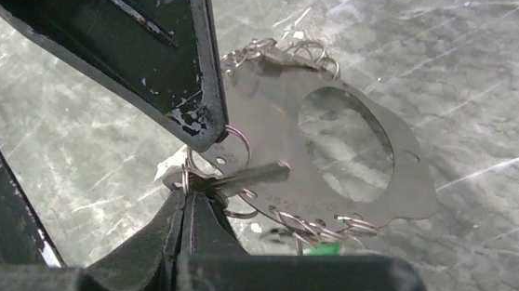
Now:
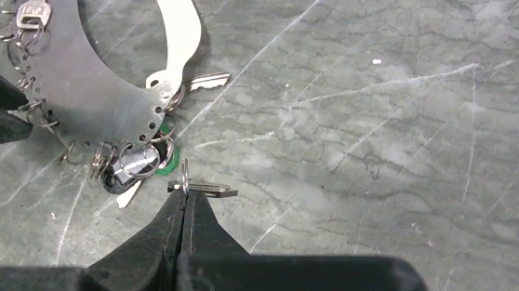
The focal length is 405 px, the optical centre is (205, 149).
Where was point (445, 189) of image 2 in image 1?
out of view
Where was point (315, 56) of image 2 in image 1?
[518, 208]
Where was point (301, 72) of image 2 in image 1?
[496, 219]
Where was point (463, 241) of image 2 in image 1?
out of view
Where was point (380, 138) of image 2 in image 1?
out of view
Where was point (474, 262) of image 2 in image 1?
out of view
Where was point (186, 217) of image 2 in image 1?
on the gripper
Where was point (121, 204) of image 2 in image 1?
hidden
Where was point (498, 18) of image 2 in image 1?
out of view
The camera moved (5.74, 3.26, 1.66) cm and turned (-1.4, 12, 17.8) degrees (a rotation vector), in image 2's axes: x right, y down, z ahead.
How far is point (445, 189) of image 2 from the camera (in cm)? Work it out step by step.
Match in image 1: out of view, so can't triangulate
Depth by eye ≈ 19.6 cm
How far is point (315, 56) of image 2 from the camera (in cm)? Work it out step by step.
Match in image 1: (518, 208)
Lens distortion: small
Corrected for the turn = (518, 208) rotated by (1.4, -12, -17.8) degrees = (402, 117)
Parallax in x = 402 − 315 = 87 px
Pixels from centre = 402 − 205 = 197 px
Depth = (focal length × move right − pixels from centre × move ahead) ÷ parallax = (405 × 5.74 − 197 × 1.66) ÷ 87 = (2324.7 − 327.02) ÷ 87 = 1997.68 ÷ 87 = 23.0 cm
